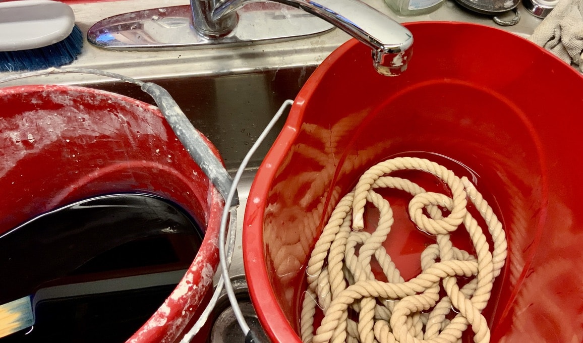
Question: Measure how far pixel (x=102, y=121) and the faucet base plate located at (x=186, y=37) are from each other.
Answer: 5.2 in.

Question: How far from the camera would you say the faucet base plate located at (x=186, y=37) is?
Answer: 21.1 in.

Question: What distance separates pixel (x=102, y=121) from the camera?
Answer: 18.3 in.

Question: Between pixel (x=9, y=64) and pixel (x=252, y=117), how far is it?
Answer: 9.7 in.

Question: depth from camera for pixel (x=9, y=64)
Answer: 20.2 in.

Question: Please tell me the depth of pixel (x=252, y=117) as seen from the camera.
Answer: 22.6 in.

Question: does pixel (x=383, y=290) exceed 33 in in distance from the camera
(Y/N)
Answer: N.

